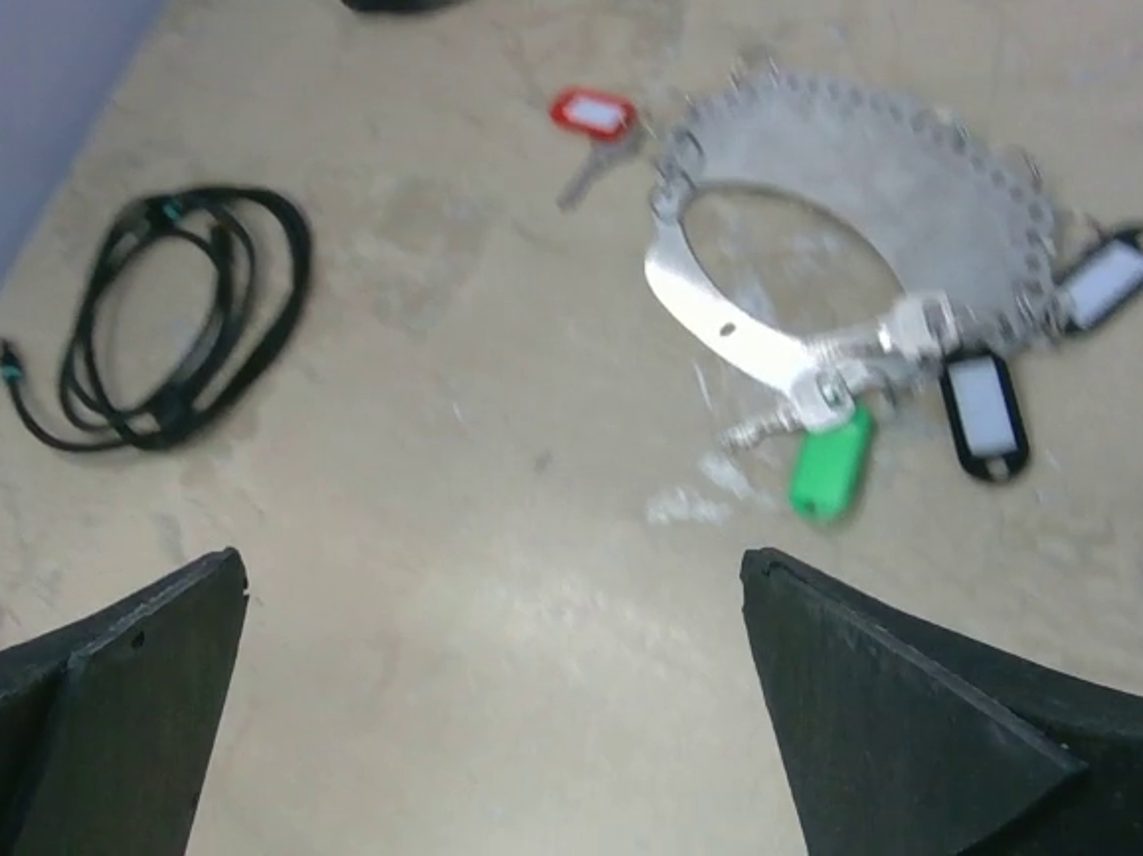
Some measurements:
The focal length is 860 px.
If a gradient fades the image to black at its bottom edge, which of the red-tagged key @ (596,113) or the green-tagged key @ (829,469) would be dimmed more? Answer: the green-tagged key
If this photo were mirrored left-to-right, would the red-tagged key @ (596,113) then appear to the right of the black tag @ (979,400)? Answer: yes
Would it be a mistake to describe the red-tagged key @ (596,113) as being to the left of the green-tagged key @ (829,469) in this photo? Answer: no
